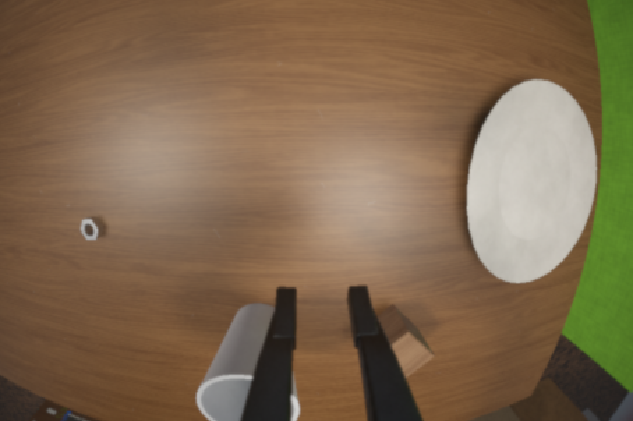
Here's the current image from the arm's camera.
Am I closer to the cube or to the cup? the cup
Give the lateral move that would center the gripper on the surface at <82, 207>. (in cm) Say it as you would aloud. left by twenty-one centimetres
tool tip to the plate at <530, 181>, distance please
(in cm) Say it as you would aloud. twenty-four centimetres
